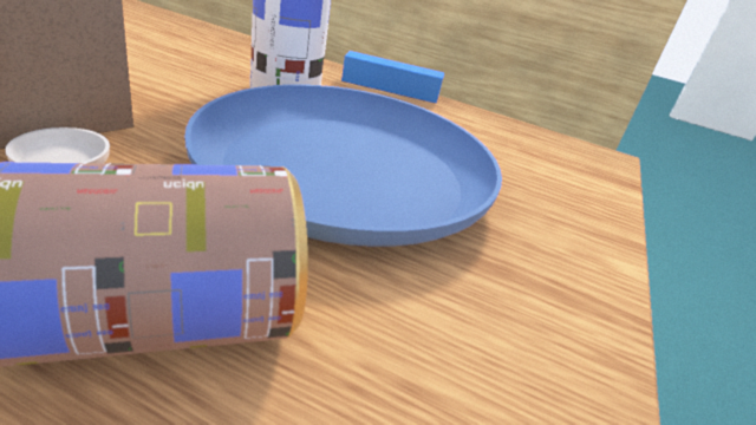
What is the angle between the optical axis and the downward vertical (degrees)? 58°
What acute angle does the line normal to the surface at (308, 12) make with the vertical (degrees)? 90°
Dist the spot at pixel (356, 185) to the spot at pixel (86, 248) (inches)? 8 inches
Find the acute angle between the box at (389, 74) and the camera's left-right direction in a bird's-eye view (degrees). 11°
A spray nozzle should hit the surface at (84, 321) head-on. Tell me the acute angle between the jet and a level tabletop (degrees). 5°
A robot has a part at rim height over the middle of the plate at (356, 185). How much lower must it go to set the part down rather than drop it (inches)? 1 inch
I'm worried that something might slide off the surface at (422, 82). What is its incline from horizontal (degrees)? 90°
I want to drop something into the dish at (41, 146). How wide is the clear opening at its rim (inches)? 2 inches
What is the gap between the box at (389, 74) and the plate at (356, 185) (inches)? 3 inches
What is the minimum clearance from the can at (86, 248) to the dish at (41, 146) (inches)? 3 inches
